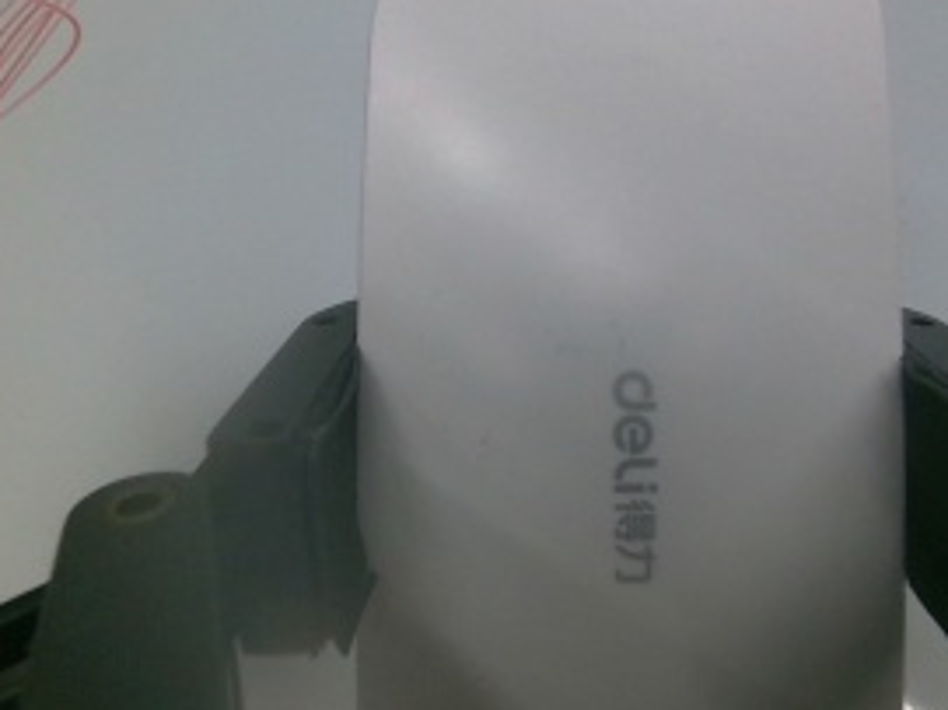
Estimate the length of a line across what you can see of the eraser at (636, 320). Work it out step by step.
True size ≈ 6.0 cm
Edges: (362, 320), (900, 320)
Size in the image = 900 − 362 = 538 px
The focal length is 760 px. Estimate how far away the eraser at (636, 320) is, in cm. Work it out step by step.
Depth = focal length × true size ÷ size in the image = 760 × 6.0 ÷ 538 = 8.5 cm
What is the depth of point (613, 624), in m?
0.08
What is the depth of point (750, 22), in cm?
8.8
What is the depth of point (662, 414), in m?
0.08
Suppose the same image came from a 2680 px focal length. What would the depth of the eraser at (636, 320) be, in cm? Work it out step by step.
Depth = focal length × true size ÷ size in the image = 2680 × 6.0 ÷ 538 = 29.9 cm
